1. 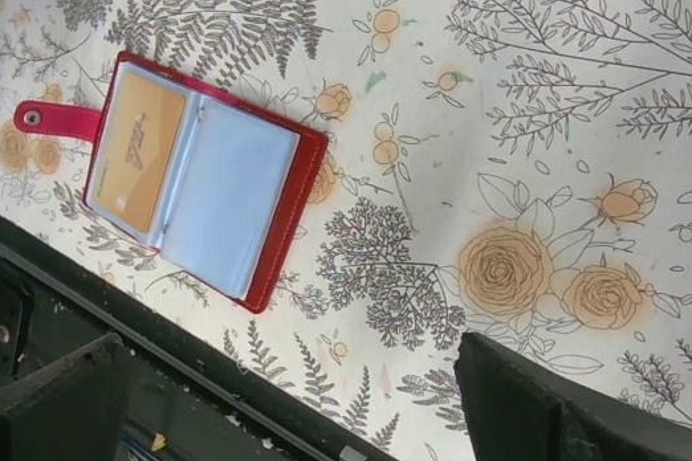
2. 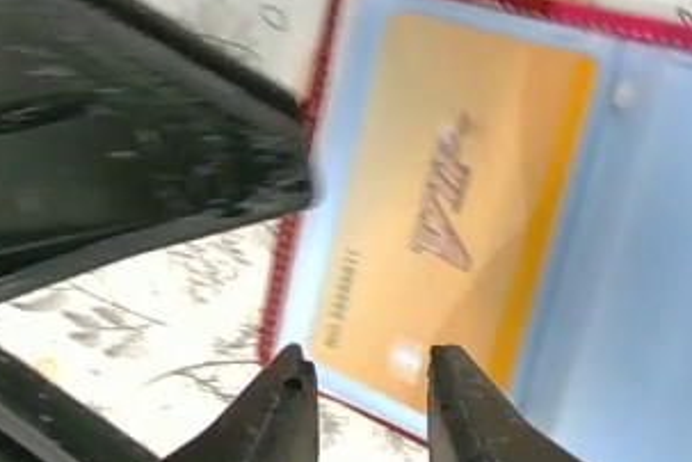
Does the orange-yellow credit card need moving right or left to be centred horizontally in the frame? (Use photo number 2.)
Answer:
Left.
